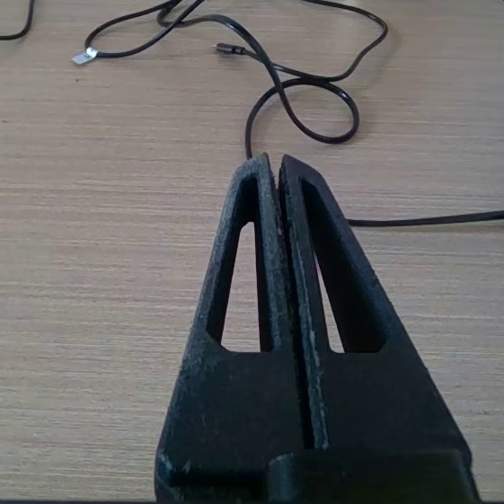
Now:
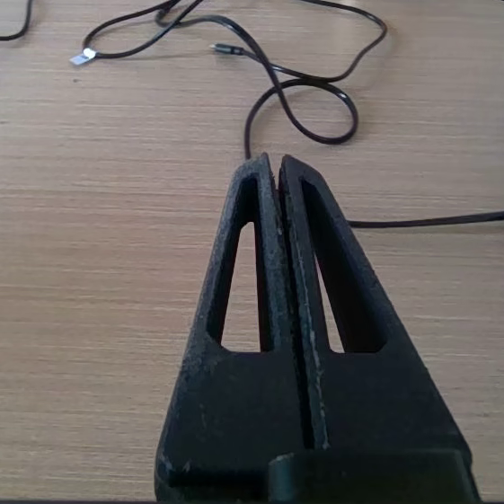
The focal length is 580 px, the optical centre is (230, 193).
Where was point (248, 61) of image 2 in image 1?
[249, 61]
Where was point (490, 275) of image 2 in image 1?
[491, 274]
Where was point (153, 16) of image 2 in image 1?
[154, 16]
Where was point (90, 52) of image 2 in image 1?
[92, 51]
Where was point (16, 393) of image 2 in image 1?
[18, 390]
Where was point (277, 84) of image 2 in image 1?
[278, 84]
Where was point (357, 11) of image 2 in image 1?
[358, 11]
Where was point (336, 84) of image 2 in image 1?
[337, 84]
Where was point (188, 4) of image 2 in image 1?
[189, 3]
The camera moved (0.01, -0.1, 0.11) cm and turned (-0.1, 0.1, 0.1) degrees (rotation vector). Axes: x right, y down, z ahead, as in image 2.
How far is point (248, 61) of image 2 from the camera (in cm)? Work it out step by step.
In image 1: (249, 61)
Lens distortion: small
With the camera's turn undone = (249, 61) rotated by (0.1, -0.1, -0.1) degrees = (248, 60)
Disparity in y = 60 - 61 = -1 px, too small to triangulate
Depth by eye: about 40.9 cm
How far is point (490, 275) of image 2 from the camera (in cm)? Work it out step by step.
In image 1: (491, 274)
Lens distortion: small
With the camera's turn undone = (491, 274) rotated by (0.1, -0.1, -0.1) degrees = (490, 272)
Disparity in y = 272 - 275 = -3 px, too small to triangulate
Depth by eye: about 29.2 cm
